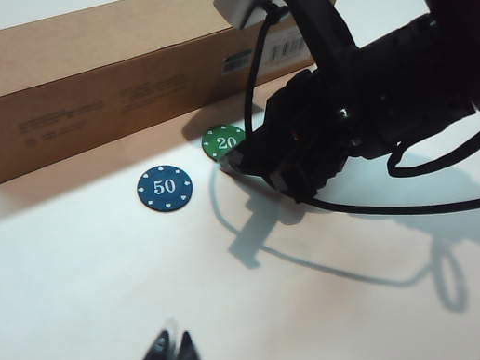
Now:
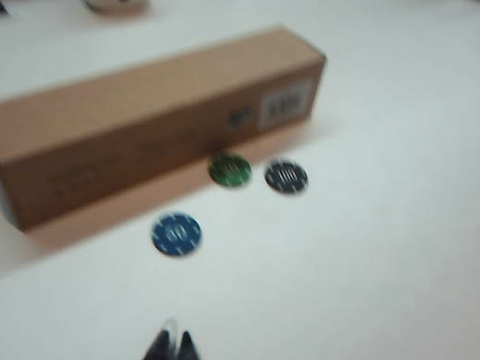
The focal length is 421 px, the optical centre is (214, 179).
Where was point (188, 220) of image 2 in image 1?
[178, 172]
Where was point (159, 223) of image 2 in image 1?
[145, 175]
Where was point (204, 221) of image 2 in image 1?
[196, 176]
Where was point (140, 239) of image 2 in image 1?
[124, 192]
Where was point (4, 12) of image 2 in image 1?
out of view
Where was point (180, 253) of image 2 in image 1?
[169, 209]
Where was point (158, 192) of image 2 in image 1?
[145, 143]
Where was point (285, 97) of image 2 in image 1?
[289, 38]
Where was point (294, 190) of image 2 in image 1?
hidden
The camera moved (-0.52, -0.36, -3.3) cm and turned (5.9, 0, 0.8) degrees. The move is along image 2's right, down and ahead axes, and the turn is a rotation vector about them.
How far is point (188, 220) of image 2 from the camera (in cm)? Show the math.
Same point in image 1: (178, 172)
Lens distortion: small
Corrected for the turn = (178, 172) rotated by (-5.9, 0, -0.8) degrees = (178, 216)
Disparity in x = 178 - 188 = -10 px
Pixels from centre = 178 - 214 = -36 px
Depth = (focal length · move right - pixels from centre · move ahead) / disparity = (421 · (-0.52) - (-36) · (-3.3)) / (-10) = (-218.92 - 118.8) / (-10) = -337.72 / (-10) = 33.8 cm
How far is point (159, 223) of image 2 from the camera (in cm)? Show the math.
Same point in image 1: (145, 175)
Lens distortion: small
Corrected for the turn = (145, 175) rotated by (-5.9, 0, -0.8) degrees = (145, 219)
Disparity in x = 145 - 159 = -14 px
Pixels from centre = 145 - 214 = -69 px
Depth = (focal length · move right - pixels from centre · move ahead) / disparity = (421 · (-0.52) - (-69) · (-3.3)) / (-14) = (-218.92 - 227.7) / (-14) = -446.62 / (-14) = 31.9 cm
